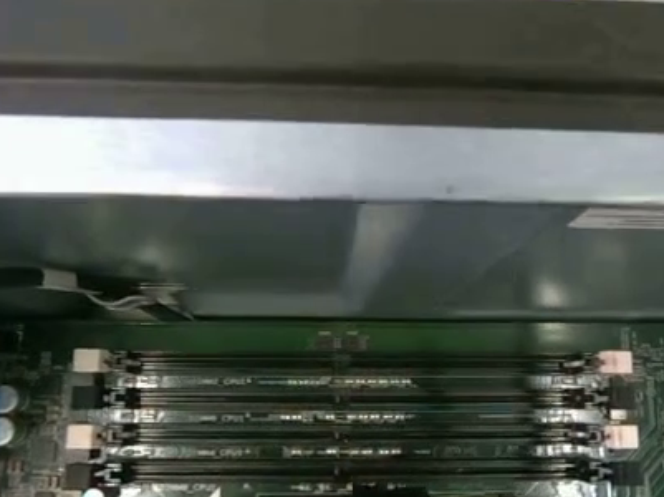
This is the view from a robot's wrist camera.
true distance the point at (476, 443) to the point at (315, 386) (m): 0.05
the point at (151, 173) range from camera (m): 0.06
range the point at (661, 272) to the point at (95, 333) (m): 0.16
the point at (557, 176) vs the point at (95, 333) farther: point at (95, 333)
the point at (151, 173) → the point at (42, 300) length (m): 0.14
